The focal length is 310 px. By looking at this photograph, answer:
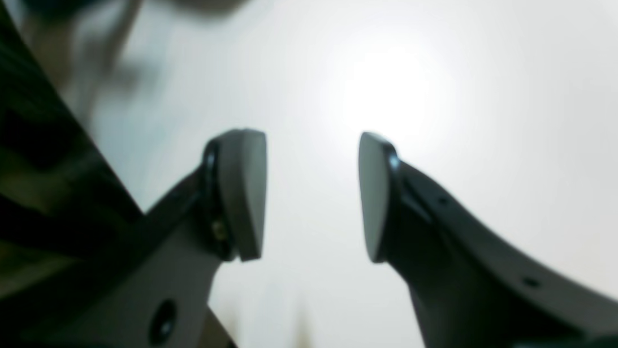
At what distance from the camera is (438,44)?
254mm

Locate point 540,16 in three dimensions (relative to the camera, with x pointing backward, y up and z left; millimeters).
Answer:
(-260, 134, -196)

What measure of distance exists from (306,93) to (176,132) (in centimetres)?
10.6

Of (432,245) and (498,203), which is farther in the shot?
(498,203)

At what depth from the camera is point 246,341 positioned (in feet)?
0.65

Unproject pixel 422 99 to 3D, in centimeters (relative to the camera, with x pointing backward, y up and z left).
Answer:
(-24.0, 5.8, -8.8)

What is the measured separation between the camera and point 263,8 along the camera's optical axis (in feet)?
0.89

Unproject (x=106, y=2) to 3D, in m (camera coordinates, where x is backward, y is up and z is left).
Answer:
(-0.281, 0.156, 0.184)

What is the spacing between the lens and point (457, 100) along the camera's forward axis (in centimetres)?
23.9

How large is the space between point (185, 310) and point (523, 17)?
0.33 meters

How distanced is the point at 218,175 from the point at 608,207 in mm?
268

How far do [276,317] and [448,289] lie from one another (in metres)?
0.16

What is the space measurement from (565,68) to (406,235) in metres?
0.26

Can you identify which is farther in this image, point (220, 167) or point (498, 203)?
point (498, 203)

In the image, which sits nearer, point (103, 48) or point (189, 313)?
point (189, 313)

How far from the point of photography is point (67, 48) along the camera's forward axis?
268 millimetres

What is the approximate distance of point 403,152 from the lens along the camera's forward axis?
0.752 ft

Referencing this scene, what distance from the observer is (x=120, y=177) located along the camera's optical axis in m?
0.23

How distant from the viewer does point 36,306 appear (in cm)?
4.8

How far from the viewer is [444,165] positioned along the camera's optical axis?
22.6cm

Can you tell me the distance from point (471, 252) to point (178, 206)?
67 millimetres
